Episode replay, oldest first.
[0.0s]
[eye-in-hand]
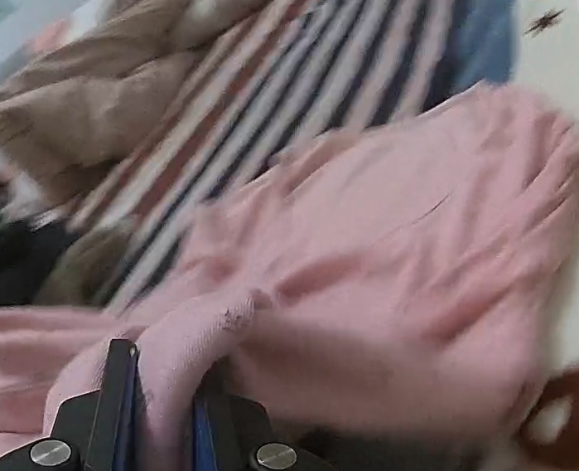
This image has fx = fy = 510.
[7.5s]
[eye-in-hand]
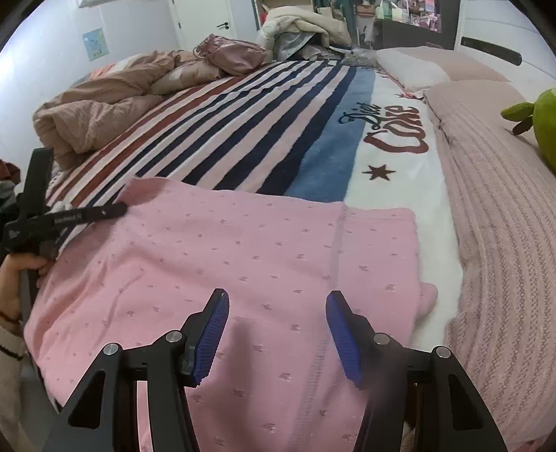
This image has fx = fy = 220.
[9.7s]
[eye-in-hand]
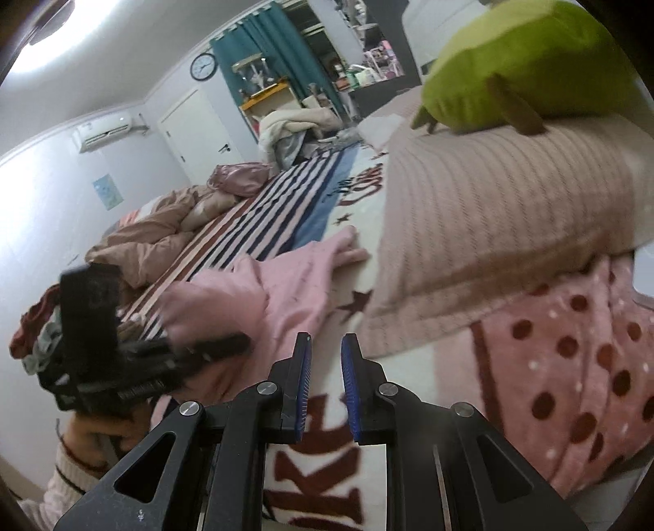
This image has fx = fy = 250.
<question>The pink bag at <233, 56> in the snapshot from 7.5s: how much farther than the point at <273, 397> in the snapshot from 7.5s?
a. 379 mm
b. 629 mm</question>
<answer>b. 629 mm</answer>
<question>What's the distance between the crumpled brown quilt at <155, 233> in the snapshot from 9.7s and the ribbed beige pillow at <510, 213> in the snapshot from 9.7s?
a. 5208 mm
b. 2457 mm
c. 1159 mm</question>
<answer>c. 1159 mm</answer>
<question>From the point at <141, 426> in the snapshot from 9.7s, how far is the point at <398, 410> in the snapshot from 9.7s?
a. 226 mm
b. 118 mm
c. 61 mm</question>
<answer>a. 226 mm</answer>
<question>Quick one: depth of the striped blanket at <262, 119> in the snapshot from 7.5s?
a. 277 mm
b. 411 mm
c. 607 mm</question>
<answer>b. 411 mm</answer>
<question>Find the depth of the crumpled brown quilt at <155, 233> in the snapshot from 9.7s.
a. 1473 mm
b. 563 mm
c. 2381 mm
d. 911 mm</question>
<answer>d. 911 mm</answer>
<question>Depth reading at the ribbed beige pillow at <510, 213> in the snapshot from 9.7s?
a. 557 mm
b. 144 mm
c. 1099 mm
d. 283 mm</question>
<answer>b. 144 mm</answer>
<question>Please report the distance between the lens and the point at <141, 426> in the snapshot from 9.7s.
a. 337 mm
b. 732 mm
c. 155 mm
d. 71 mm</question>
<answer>c. 155 mm</answer>
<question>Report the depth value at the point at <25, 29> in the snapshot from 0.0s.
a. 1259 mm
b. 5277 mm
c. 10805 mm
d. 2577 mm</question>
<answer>d. 2577 mm</answer>
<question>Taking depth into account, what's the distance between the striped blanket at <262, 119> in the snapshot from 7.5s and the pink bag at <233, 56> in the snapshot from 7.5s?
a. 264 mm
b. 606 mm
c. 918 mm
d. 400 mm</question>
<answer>b. 606 mm</answer>
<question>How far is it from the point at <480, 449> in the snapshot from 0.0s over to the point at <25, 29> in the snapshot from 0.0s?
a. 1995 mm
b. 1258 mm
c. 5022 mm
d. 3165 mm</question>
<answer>d. 3165 mm</answer>
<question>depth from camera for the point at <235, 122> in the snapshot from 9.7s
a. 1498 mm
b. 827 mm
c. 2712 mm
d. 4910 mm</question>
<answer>c. 2712 mm</answer>
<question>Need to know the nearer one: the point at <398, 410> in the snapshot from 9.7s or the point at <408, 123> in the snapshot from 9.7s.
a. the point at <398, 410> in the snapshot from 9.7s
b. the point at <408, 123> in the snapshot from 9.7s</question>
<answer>a. the point at <398, 410> in the snapshot from 9.7s</answer>
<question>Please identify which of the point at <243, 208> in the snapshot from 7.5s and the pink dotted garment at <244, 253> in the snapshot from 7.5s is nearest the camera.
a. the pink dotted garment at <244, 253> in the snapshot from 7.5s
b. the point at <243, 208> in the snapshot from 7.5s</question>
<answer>a. the pink dotted garment at <244, 253> in the snapshot from 7.5s</answer>
